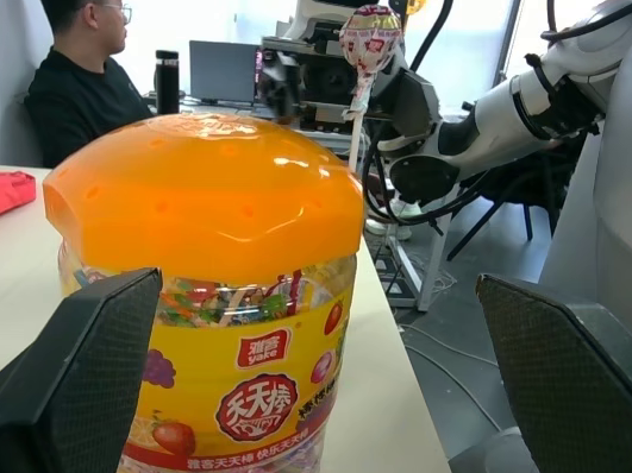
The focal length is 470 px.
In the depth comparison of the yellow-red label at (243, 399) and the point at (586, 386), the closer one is the point at (586, 386).
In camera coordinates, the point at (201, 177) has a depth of 15 cm.
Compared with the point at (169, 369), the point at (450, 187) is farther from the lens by 31 cm.
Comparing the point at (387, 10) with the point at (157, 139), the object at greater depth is the point at (387, 10).
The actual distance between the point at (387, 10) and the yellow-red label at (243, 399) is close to 19 cm.
